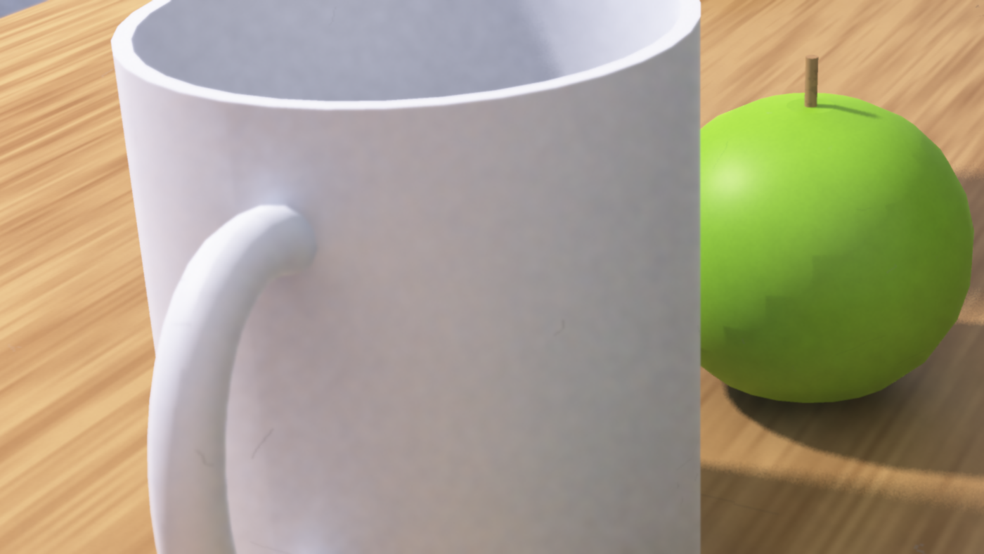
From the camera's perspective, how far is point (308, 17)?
1.032 feet

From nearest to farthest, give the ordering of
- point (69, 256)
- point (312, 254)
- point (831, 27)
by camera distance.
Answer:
point (312, 254) < point (69, 256) < point (831, 27)

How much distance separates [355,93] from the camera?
0.323m

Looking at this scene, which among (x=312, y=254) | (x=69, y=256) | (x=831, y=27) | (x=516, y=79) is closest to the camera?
(x=312, y=254)

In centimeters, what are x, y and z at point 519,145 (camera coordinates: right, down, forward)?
(0.4, -1.8, 23.9)

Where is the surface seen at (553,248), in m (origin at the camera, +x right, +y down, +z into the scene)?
(0.009, -0.004, 0.247)

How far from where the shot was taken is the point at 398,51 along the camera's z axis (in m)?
0.322

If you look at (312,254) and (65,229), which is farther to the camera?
(65,229)

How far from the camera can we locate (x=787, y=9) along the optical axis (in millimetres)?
637

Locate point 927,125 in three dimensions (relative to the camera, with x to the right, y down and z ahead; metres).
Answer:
(0.129, -0.045, 0.517)

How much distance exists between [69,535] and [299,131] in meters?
0.129

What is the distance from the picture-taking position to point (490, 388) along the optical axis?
0.252m

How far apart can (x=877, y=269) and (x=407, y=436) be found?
0.384 feet

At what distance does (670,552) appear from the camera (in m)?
0.286

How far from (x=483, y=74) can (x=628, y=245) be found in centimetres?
7.7

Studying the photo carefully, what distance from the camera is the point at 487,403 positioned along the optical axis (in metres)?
0.253

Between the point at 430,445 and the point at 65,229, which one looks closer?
the point at 430,445

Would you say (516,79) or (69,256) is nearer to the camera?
(516,79)

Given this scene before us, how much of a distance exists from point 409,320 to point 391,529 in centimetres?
3.5

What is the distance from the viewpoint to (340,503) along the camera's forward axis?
261mm

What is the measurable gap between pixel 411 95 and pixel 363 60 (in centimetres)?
1.1

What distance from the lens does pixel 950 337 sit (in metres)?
0.389

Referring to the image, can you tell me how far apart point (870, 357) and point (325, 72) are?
11.8 centimetres
